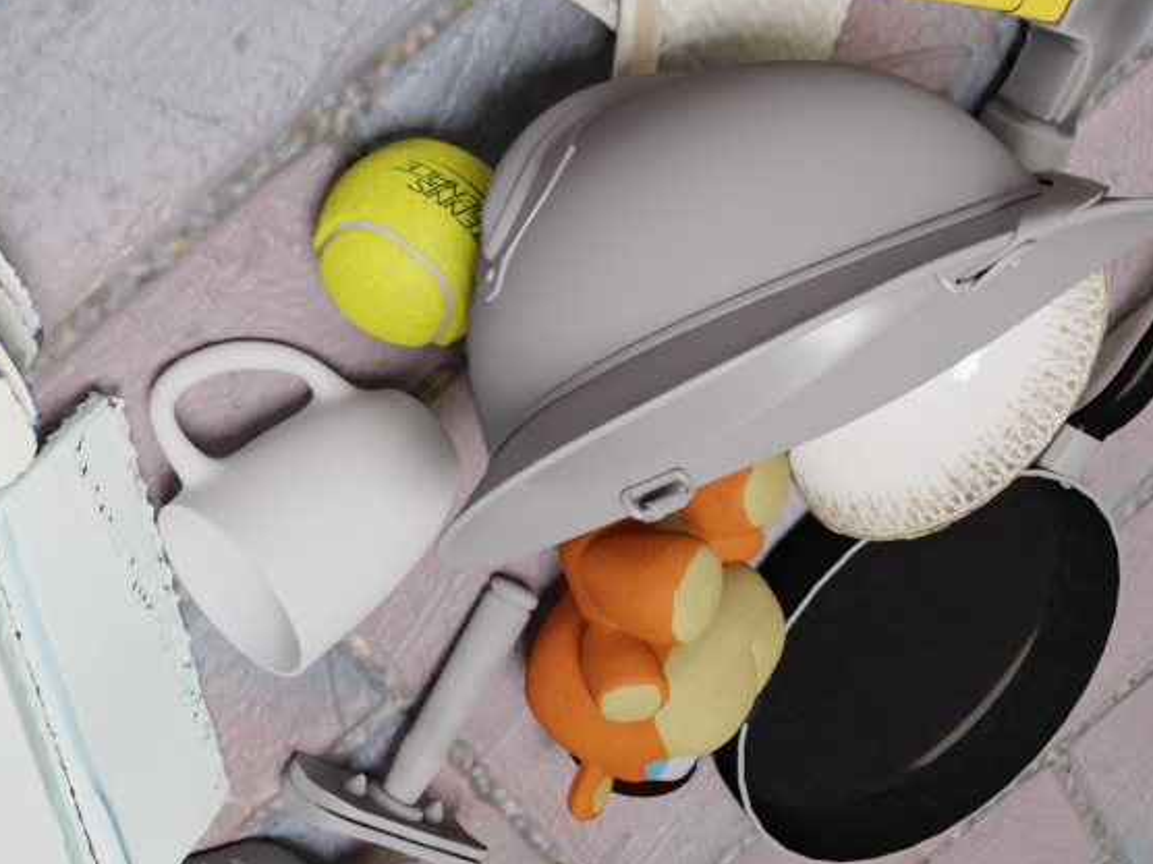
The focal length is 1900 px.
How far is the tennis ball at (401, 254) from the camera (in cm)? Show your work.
Edges: (409, 137), (410, 348)
Real size ≈ 6.8 cm
Apparent size = √((410 − 409)² + (348 − 137)²) = 211 px
Distance = focal length × real size / apparent size = 1900 × 6.8 / 211 = 61.2 cm
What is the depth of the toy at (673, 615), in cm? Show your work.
Edges: (786, 457), (580, 821)
Real size ≈ 15.8 cm
Apparent size = √((786 − 580)² + (821 − 457)²) = 418 px
Distance = focal length × real size / apparent size = 1900 × 15.8 / 418 = 71.8 cm
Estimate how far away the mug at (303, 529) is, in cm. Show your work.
Edges: (286, 343), (286, 677)
Real size ≈ 11.3 cm
Apparent size = 677 − 343 = 334 px
Distance = focal length × real size / apparent size = 1900 × 11.3 / 334 = 64.3 cm
